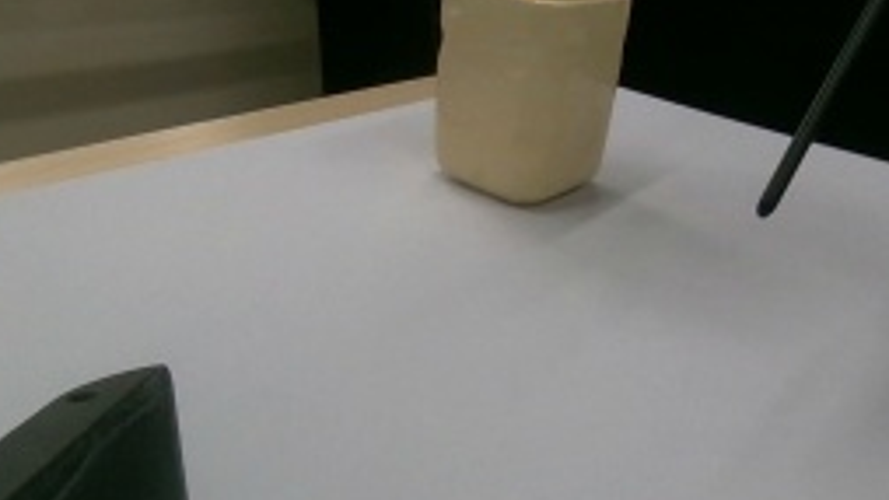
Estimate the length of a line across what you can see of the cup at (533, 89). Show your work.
Actual size ≈ 9.7 cm
Opposite edges: (438, 82), (613, 96)
Size in the image = sqrt((613 - 438)^2 + (96 - 82)^2) = 176 px
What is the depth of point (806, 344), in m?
0.333
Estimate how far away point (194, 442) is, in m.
0.247
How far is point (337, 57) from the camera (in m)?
1.433
